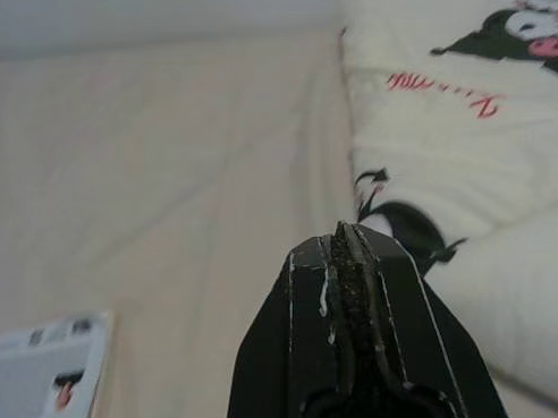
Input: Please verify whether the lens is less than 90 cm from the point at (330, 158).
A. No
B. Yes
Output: B
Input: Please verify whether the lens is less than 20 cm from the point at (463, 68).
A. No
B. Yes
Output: A
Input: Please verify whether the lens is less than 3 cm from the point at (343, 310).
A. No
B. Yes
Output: A
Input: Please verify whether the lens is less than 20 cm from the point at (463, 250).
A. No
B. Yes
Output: A
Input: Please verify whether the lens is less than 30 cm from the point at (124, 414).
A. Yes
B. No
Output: B
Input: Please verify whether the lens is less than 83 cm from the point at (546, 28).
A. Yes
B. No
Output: A
